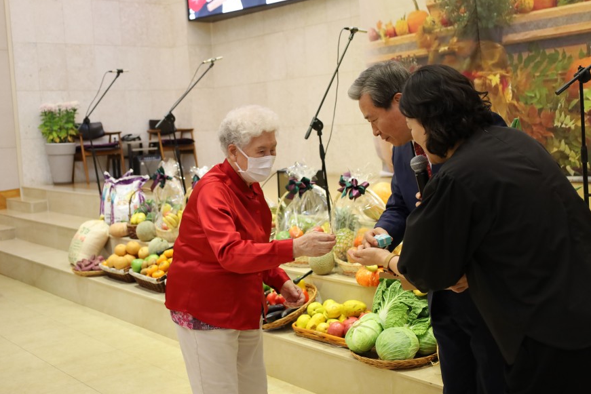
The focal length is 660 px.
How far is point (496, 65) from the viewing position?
5.58 metres

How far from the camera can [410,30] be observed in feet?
20.5

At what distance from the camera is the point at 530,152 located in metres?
1.56

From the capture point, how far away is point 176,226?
533 centimetres

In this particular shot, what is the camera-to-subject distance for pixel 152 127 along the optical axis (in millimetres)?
10491

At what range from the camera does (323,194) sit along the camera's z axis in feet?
15.1

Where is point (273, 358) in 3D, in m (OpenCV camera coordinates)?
(-0.12, 0.91, 3.75)

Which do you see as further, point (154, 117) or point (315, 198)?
point (154, 117)

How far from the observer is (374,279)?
3728 mm

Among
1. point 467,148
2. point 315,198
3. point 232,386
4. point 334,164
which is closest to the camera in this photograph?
point 467,148

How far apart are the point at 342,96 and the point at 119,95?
11.9 ft

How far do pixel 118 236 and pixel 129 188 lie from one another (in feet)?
1.66

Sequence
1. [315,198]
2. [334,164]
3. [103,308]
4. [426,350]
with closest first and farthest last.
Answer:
[426,350] → [315,198] → [103,308] → [334,164]

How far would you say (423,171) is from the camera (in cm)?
195

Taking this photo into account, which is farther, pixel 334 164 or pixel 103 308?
pixel 334 164

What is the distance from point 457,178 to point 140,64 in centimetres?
955

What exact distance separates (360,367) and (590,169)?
311 cm

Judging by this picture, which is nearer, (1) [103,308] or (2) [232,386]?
(2) [232,386]

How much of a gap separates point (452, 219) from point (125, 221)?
4.95 m

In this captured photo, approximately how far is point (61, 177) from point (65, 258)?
328 centimetres

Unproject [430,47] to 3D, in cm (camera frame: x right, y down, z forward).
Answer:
(124, -137, 606)

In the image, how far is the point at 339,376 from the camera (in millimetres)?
3337

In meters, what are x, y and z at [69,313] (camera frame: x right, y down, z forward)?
(-1.84, 0.95, 5.41)
